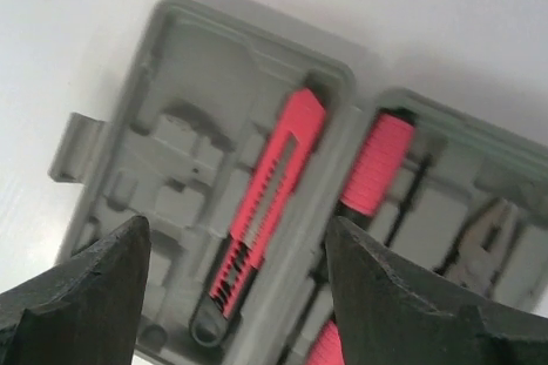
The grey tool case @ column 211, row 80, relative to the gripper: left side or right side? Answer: That's left.
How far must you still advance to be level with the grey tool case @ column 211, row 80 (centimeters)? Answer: 13.3 cm forward.
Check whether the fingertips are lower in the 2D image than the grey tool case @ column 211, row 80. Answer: Yes.
